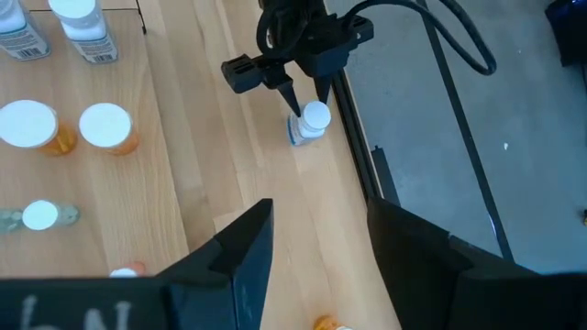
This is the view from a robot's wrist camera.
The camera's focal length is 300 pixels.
Operator: After giving the photo a quarter turn to the left, is the gripper below or above the white cap at x=29, y=125?
Robot: above
Operator: Which direction, left or right, do you sweep the white cap at x=29, y=125 to get it farther from the gripper, as the camera sees it?
Robot: left
